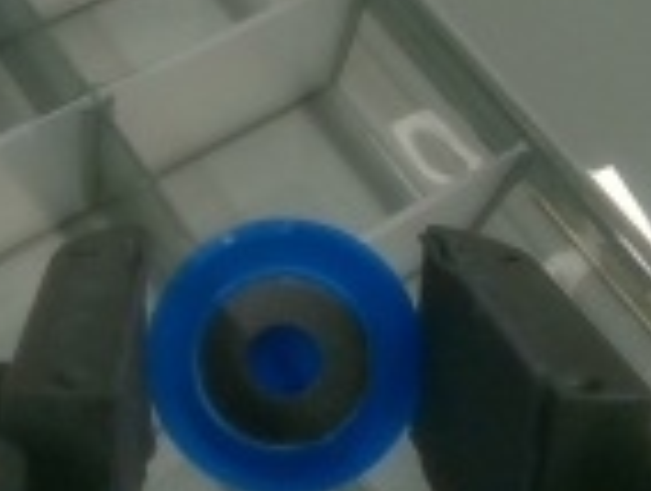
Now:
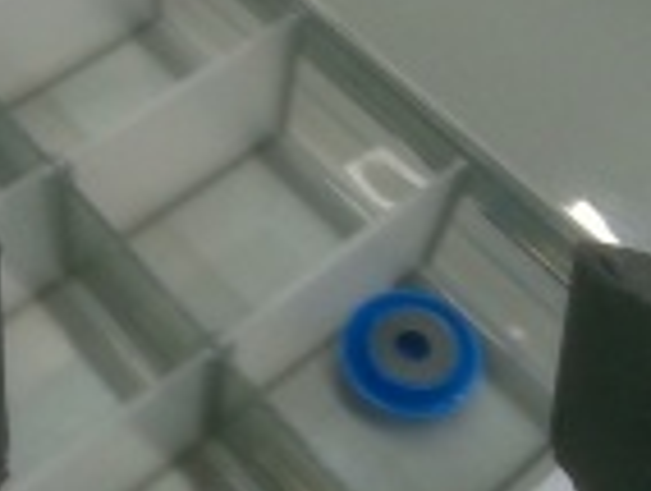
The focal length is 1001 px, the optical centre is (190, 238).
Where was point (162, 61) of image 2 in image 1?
out of view
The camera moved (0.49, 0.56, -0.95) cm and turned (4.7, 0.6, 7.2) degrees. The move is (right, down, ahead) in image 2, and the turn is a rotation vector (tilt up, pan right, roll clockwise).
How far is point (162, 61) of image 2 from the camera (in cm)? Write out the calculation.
Match in image 1: out of view, so can't triangulate
Estimated depth ≈ 25.6 cm
